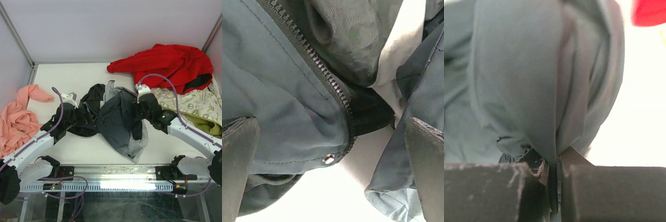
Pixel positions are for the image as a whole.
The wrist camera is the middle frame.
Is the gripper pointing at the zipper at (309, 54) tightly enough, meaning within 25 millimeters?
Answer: No.
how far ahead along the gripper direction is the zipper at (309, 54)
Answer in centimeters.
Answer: 1.9 centimeters.
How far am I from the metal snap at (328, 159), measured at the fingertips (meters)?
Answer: 0.039 meters.
